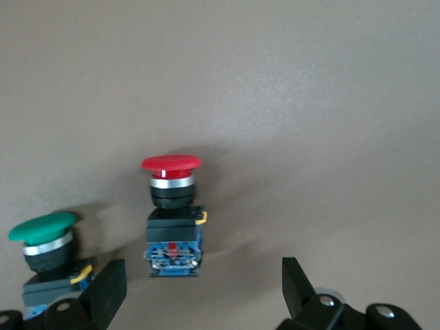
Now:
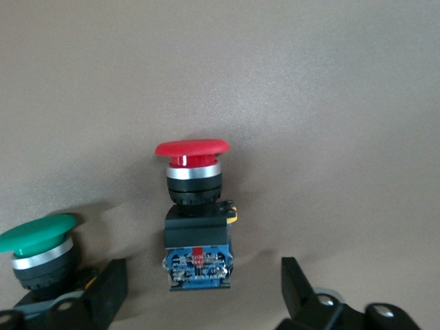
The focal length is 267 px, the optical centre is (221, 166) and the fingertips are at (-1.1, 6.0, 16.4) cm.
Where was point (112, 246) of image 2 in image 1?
[105, 239]
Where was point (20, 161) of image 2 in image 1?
[31, 167]
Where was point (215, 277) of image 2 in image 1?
[186, 267]
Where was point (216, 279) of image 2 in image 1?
[186, 269]
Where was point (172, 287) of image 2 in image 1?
[151, 274]
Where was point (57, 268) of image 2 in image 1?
[59, 256]
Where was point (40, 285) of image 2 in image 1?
[45, 269]
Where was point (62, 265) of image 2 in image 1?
[63, 254]
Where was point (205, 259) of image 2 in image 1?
[177, 252]
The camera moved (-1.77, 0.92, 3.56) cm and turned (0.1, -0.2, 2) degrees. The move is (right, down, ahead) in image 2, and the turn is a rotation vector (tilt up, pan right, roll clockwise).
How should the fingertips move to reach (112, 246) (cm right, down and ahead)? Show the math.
Same point in image 1: (105, 239)
Lens distortion: small
With the camera's turn undone = (105, 239) rotated by (-0.1, 0.2, -2) degrees = (109, 243)
Disparity in x = 109 - 112 = -3 px, too small to triangulate
Estimated depth ≈ 16.7 cm
Right of the camera = (x - centre x) * depth / focal length = (112 - 221) * 16.7 / 267 = -6.8 cm
Down from the camera = (y - centre y) * depth / focal length = (246 - 166) * 16.7 / 267 = 5.0 cm
From the fingertips = (right, down, depth) - fingertips = (-6.8, 5.0, 16.7) - (-1.1, 6.0, 16.4) = (-5.7, -1.0, 0.3) cm
Would closing now pinch that exact spot? no
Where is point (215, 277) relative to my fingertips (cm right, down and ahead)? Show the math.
Same point in image 1: (186, 267)
Lens distortion: small
With the camera's turn undone = (186, 267) rotated by (-0.1, 0.2, -2) degrees = (190, 269)
Disparity in x = 190 - 215 = -25 px
Pixels from centre = 190 - 221 = -31 px
Depth = (focal length * move right - pixels from centre * move ahead) / disparity = (267 * (-1.77) - (-31) * 3.56) / (-25) = (-472.59 - (-110.36)) / (-25) = -362.23 / (-25) = 14.5 cm
Right of the camera = (x - centre x) * depth / focal length = (215 - 221) * 14.5 / 267 = -0.3 cm
Down from the camera = (y - centre y) * depth / focal length = (277 - 166) * 14.5 / 267 = 6.0 cm
From the fingertips = (right, down, depth) - fingertips = (-0.3, 6.0, 14.5) - (-1.1, 6.0, 16.4) = (0.8, 0.0, -1.9) cm
Would closing now pinch that exact spot? yes
